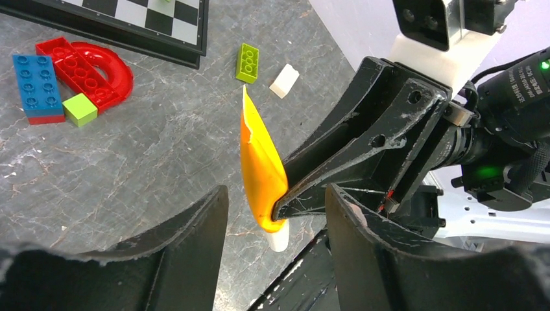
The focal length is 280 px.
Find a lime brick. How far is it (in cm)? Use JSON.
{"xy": [81, 109], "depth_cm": 31.8}
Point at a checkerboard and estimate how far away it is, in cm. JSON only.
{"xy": [170, 17], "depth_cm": 40.6}
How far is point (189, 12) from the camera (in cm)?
42.6
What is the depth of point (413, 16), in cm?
17.3
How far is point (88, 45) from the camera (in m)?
0.354
